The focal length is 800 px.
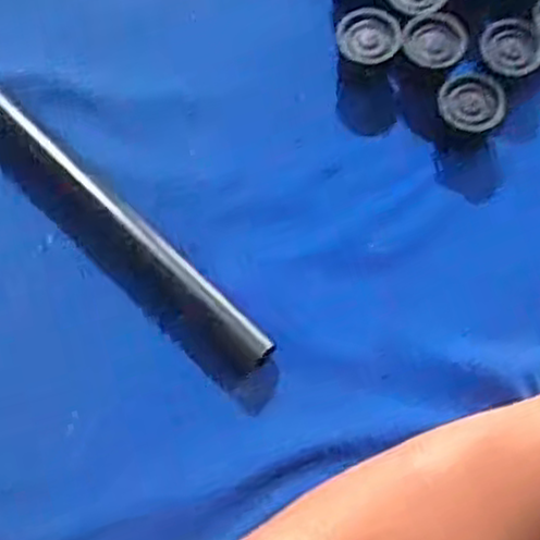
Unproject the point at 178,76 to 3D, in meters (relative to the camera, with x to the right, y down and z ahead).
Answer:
(-0.057, -0.119, 0.494)

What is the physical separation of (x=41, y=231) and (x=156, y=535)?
17.1 cm

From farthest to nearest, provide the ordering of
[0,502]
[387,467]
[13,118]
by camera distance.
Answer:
[13,118] > [0,502] > [387,467]

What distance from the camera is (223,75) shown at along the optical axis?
1.609 ft

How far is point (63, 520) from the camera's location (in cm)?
39.9

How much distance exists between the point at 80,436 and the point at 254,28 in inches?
10.24

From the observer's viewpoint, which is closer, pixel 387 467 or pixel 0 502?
pixel 387 467

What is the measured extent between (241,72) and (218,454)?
22.9cm

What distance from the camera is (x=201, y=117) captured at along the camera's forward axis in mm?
487

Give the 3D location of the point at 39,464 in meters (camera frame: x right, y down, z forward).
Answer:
(-0.117, 0.098, 0.406)

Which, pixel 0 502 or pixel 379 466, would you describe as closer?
pixel 379 466

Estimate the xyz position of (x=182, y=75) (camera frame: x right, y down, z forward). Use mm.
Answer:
(-54, -120, 494)

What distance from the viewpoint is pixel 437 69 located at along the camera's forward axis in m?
0.443

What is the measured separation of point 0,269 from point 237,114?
166 millimetres

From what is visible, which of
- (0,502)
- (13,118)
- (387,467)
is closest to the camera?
(387,467)

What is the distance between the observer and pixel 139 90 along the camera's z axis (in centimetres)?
49.4

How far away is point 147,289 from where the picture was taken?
1.375 ft

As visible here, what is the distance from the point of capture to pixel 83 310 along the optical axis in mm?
424

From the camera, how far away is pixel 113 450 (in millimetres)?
409

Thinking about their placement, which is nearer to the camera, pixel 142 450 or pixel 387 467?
pixel 387 467

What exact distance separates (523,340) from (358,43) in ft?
0.604

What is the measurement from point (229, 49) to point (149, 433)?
9.32 inches

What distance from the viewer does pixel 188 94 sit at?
1.607ft
